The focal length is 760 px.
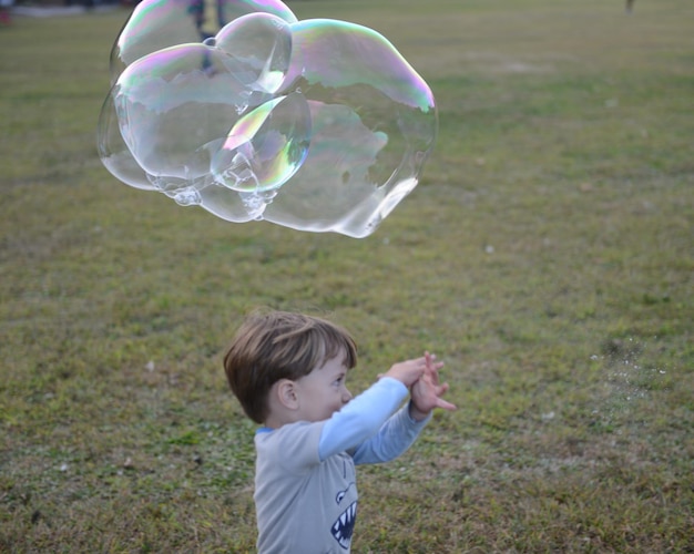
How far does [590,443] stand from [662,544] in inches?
26.1

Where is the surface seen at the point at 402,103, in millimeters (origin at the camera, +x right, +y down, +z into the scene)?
(215, -666, 2924)

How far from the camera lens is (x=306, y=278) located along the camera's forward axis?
16.9 feet

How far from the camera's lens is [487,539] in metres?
2.80

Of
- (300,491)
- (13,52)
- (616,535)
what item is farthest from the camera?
(13,52)

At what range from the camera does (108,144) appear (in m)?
3.01

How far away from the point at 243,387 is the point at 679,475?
1919 mm

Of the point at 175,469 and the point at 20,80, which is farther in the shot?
the point at 20,80

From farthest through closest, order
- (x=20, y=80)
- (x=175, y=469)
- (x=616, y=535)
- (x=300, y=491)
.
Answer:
1. (x=20, y=80)
2. (x=175, y=469)
3. (x=616, y=535)
4. (x=300, y=491)

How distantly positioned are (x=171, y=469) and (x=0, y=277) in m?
2.87

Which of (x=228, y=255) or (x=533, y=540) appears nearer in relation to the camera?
(x=533, y=540)

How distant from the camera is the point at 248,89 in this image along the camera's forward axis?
2.88 m

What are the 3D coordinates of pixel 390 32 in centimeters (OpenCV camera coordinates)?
(122, -681, 2123)

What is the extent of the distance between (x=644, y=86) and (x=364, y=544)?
11.0m

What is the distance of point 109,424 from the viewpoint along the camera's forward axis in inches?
141

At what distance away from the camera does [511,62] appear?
1520cm

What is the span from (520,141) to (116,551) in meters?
7.25

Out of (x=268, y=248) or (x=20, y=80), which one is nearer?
(x=268, y=248)

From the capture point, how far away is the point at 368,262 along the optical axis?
5.51 metres

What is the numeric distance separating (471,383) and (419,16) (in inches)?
1023

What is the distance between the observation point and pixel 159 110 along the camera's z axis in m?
2.80

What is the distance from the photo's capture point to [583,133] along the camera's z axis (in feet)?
29.9

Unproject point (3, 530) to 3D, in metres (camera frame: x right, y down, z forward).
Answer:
(-1.30, 0.96, 2.89)
